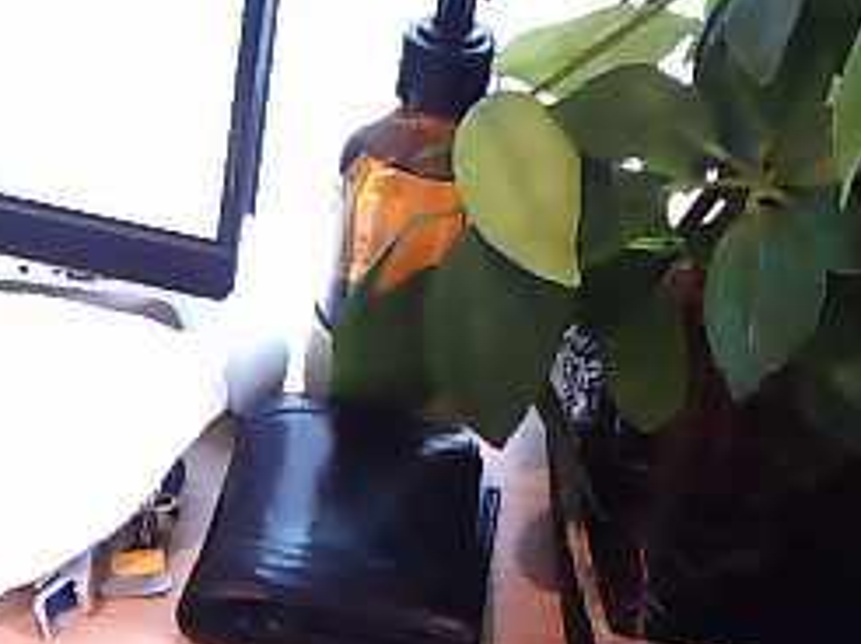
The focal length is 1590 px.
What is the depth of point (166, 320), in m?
0.536
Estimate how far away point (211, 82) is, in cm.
41.3
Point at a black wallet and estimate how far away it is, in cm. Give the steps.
Location: (344, 554)
Opposite edges: (217, 513), (488, 572)
Apparent size = sqrt((488 - 217)**2 + (572 - 513)**2) = 277 px
Physical size ~ 8.8 cm
Distance from the camera = focal length * physical size / apparent size = 1590 * 8.8 / 277 = 50.5 cm
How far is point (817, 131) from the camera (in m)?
0.362
